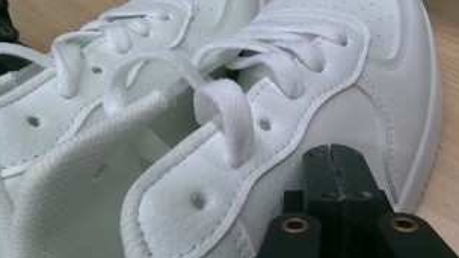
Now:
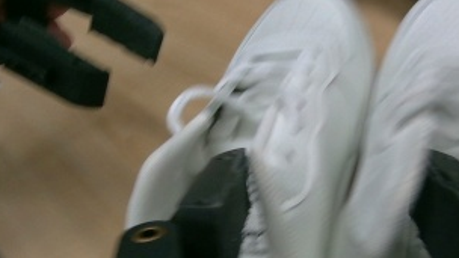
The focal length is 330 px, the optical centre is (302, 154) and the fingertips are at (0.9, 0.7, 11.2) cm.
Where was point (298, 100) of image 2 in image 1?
[103, 62]
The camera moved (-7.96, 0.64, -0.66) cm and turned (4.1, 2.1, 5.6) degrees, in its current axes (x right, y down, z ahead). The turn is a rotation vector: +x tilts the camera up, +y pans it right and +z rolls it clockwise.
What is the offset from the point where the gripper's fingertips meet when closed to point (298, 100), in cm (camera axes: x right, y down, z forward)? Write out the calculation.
Match in image 1: (103, 62)
Lens distortion: small
With the camera's turn undone = (103, 62) rotated by (-4.1, -2.1, -5.6) degrees = (82, 106)
Parallax in x = 82 − 298 = -216 px
Pixels from centre = 82 − 302 = -220 px
Depth = (focal length × move right − pixels from centre × move ahead) ÷ parallax = (330 × (-7.96) − (-220) × (-0.66)) ÷ (-216) = (-2626.8 − 145.2) ÷ (-216) = -2772 ÷ (-216) = 12.8 cm
Right of the camera = (x − centre x) × depth ÷ focal length = (298 − 302) × 12.8 ÷ 330 = -0.2 cm
Down from the camera = (y − centre y) × depth ÷ focal length = (100 − 154) × 12.8 ÷ 330 = -2.1 cm
Offset = (right, down, depth) − fingertips = (-0.2, -2.1, 12.8) − (0.9, 0.7, 11.2) = (-1.1, -2.8, 1.6) cm
If I closed now, would that point be between the fingertips? no
